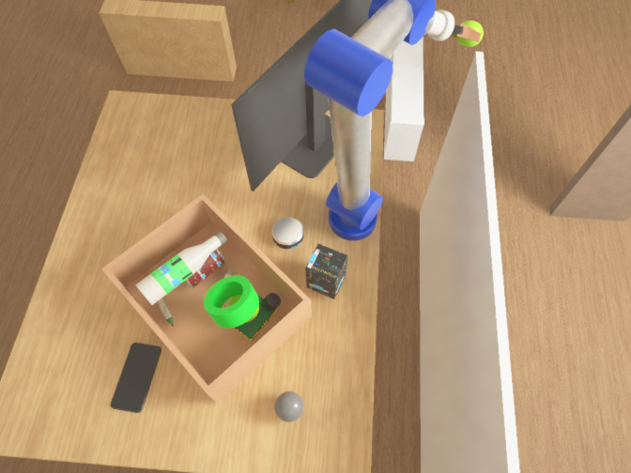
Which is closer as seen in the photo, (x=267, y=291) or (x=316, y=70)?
(x=316, y=70)

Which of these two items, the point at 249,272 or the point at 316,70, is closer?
the point at 316,70

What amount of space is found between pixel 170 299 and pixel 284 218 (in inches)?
14.13

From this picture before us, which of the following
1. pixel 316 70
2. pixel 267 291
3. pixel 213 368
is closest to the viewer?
pixel 316 70

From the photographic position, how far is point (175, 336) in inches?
48.62

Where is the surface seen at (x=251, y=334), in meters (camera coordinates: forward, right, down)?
(1.208, -0.155, 0.236)

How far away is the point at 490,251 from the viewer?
1.07 meters

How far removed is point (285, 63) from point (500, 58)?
1.81 metres

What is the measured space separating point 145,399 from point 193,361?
13.3 cm

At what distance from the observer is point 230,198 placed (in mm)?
1419

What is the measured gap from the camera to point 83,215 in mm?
1399

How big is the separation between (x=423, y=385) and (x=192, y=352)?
0.89 meters

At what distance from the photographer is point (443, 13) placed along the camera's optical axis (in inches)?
46.27

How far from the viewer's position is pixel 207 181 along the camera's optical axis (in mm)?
1446

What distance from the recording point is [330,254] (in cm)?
119.7

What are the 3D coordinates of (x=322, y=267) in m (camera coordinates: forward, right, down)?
(1.183, 0.016, 0.072)

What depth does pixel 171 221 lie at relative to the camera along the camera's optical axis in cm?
124.9
